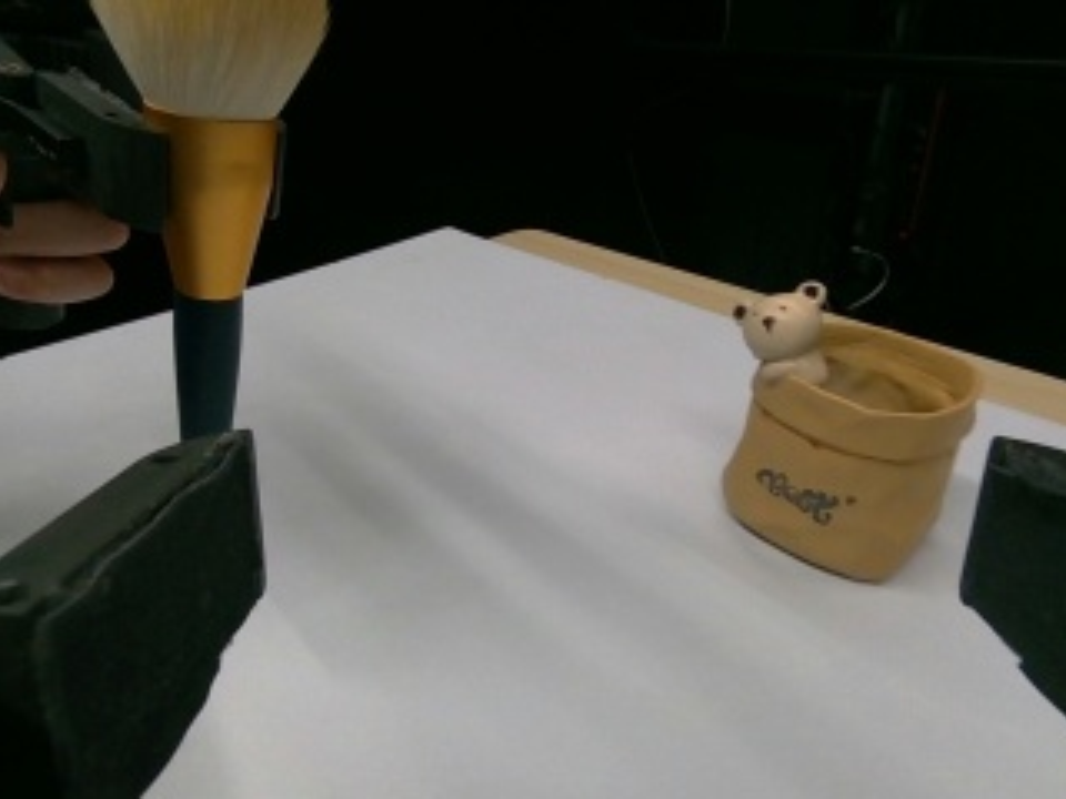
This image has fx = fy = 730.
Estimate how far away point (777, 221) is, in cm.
139.3
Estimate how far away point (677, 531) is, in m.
0.31
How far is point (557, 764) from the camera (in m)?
0.22
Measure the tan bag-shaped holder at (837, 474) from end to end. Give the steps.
Real size ~ 9.7 cm
Edges: (805, 557), (891, 333)
Apparent size = sqrt((891 - 805)**2 + (557 - 333)**2) = 240 px
